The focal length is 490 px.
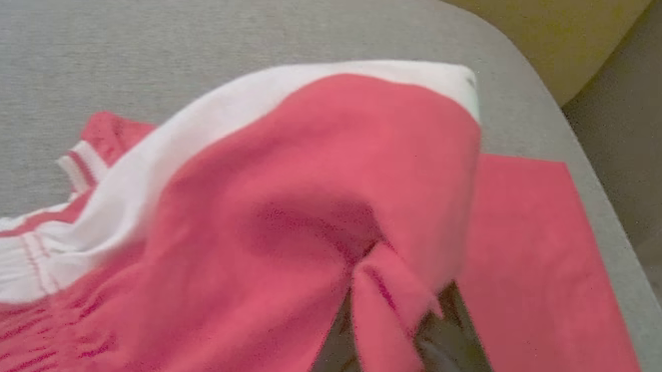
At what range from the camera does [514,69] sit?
31.7cm

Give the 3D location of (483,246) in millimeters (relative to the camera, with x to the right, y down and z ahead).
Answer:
(62, 25, 194)

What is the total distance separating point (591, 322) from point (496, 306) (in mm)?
48

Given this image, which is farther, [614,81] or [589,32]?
[614,81]

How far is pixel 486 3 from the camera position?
1.333 feet

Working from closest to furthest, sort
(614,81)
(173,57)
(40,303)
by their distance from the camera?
(40,303) → (173,57) → (614,81)

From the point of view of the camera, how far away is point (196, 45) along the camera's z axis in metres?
0.276

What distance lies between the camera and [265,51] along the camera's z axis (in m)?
0.281

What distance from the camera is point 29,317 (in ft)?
0.561

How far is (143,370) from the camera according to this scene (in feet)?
0.512

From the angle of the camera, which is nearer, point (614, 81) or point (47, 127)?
point (47, 127)

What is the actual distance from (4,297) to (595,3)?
1.563ft

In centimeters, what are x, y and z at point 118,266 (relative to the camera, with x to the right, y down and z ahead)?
(-7.1, 2.8, 17.4)

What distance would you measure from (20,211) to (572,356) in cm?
22.2

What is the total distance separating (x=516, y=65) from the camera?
1.054 ft

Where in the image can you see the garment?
(236,287)

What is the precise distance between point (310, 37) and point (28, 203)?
0.168 meters

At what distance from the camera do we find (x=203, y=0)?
0.304m
